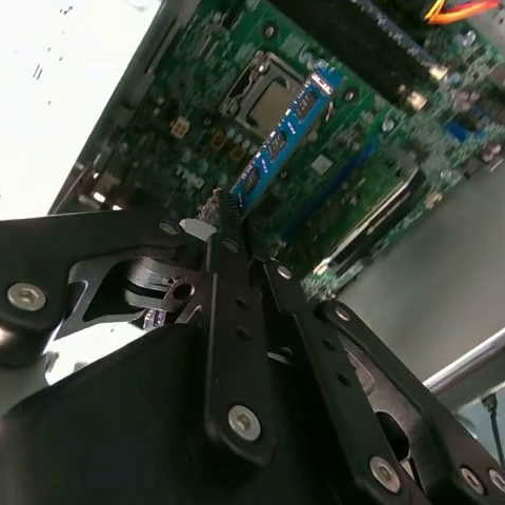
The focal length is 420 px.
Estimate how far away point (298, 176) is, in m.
0.342
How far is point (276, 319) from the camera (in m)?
0.109
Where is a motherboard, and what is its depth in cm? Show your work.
Pixel: (388, 128)
Edge pixels: (158, 65), (453, 185)
Apparent size = √((453 - 158)² + (185 - 65)²) = 318 px
Physical size ≈ 25.4 cm
Distance from the camera = focal length × physical size / apparent size = 420 × 25.4 / 318 = 33.5 cm
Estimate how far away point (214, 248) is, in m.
0.118
